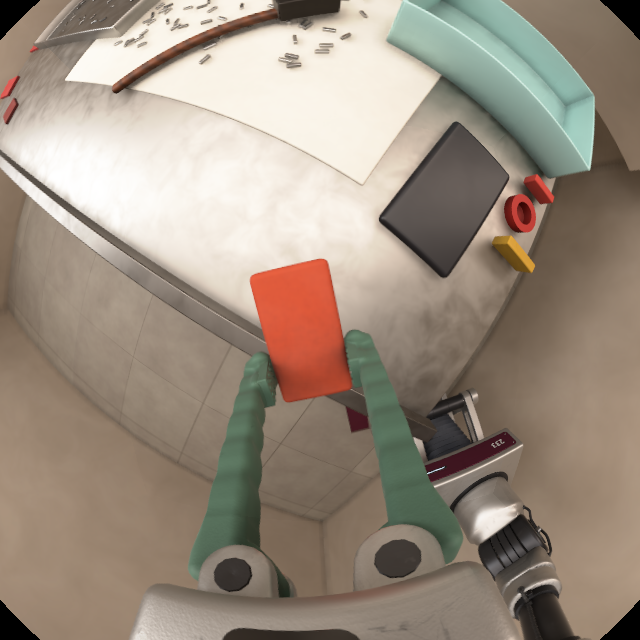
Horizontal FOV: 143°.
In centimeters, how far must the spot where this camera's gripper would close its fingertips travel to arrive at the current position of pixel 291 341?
2.2

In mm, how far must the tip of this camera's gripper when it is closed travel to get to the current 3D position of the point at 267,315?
43

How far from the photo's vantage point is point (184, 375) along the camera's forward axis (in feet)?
4.426

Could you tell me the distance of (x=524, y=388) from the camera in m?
0.949

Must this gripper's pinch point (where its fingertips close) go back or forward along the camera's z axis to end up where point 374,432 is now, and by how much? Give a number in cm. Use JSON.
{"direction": "back", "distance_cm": 9.2}

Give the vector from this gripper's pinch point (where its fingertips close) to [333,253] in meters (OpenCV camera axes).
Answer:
(0.028, -0.133, 0.230)

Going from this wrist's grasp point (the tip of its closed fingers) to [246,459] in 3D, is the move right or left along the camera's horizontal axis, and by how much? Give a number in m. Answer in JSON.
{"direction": "left", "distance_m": 0.019}

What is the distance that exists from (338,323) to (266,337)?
0.046 m

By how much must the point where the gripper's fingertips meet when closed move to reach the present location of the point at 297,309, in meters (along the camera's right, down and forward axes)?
(-0.007, -0.033, -0.018)

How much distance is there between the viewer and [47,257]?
3.591 ft

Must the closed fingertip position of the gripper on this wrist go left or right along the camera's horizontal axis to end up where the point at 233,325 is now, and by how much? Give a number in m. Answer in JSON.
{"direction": "left", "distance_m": 0.126}

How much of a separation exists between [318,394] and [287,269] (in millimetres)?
84

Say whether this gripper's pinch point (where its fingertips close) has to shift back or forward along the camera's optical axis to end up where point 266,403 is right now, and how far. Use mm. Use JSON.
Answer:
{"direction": "back", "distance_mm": 34}

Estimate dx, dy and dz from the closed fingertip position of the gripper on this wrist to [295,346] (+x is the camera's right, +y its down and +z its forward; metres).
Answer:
(-0.008, -0.010, -0.013)

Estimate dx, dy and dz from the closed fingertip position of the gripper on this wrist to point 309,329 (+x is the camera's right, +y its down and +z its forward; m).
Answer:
(0.000, -0.021, -0.015)

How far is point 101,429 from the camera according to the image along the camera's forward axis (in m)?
1.276

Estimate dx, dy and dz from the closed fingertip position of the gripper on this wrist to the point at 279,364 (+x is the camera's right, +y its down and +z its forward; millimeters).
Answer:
(-19, 2, -10)

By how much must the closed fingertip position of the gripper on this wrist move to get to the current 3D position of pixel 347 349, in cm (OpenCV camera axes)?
(2.3, -0.9, -2.2)

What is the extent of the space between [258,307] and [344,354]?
6.2cm

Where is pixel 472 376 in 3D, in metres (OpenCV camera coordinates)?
(0.928, 0.344, 1.344)
